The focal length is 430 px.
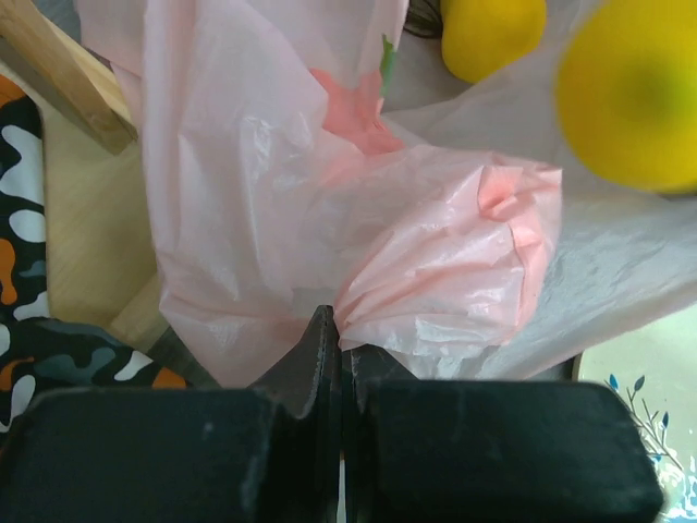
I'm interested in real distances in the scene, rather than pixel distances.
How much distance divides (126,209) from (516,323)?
0.25 metres

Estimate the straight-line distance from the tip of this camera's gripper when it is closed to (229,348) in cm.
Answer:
4.4

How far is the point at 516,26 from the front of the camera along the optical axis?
29.5cm

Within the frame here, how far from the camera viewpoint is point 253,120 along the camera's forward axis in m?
0.15

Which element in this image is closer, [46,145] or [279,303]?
[279,303]

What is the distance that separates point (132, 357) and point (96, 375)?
1.7cm

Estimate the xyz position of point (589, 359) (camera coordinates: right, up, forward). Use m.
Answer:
(0.180, -0.071, 0.318)

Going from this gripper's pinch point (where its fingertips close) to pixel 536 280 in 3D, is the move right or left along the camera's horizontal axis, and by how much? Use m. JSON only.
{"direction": "right", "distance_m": 0.055}

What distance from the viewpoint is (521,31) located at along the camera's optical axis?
29.6 centimetres

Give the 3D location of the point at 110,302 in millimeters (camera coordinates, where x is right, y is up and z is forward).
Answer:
(-150, -24, 266)

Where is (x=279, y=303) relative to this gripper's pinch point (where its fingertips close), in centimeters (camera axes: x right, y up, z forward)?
(-2.2, 0.4, 0.4)

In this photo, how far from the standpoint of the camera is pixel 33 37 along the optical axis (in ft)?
0.53

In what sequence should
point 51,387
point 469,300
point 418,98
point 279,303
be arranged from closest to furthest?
point 469,300
point 279,303
point 51,387
point 418,98

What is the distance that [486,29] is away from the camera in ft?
0.97

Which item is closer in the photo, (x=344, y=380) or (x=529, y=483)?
(x=529, y=483)

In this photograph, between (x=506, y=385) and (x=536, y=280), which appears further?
(x=536, y=280)

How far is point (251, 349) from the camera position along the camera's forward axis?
0.509 feet

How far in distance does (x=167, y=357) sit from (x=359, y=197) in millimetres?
199

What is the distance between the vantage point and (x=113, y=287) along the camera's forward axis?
268 millimetres

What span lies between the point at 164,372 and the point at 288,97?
0.15m

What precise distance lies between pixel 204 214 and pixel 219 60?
57 millimetres

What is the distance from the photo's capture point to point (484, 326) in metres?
0.11

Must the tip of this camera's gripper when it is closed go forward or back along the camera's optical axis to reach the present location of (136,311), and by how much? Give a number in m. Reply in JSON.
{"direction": "forward", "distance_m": 0.077}

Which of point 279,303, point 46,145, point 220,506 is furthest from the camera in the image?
point 46,145

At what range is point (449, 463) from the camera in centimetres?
3.0

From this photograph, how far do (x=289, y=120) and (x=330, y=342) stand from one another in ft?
0.28

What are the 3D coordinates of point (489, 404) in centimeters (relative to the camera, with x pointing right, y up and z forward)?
(1.1, -1.1, 3.3)
